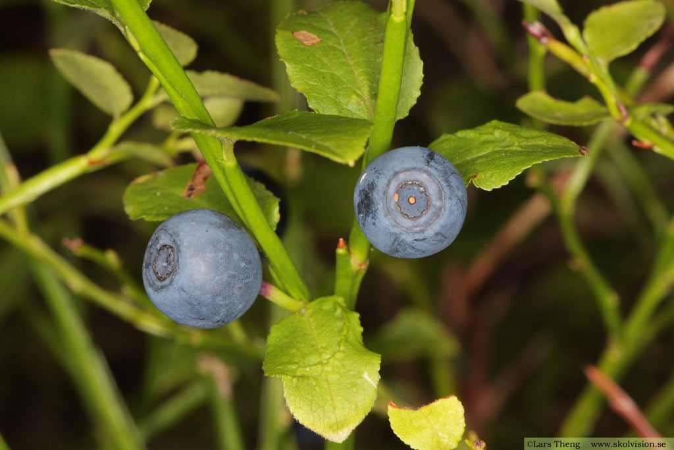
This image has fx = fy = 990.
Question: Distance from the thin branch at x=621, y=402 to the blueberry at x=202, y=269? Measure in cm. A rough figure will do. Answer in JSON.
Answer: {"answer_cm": 4}

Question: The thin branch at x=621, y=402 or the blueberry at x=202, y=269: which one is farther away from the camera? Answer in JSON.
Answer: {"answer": "thin branch"}

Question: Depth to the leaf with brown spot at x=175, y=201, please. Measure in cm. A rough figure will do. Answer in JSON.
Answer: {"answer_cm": 7}

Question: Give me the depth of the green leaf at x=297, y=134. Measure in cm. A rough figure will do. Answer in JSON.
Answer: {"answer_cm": 6}

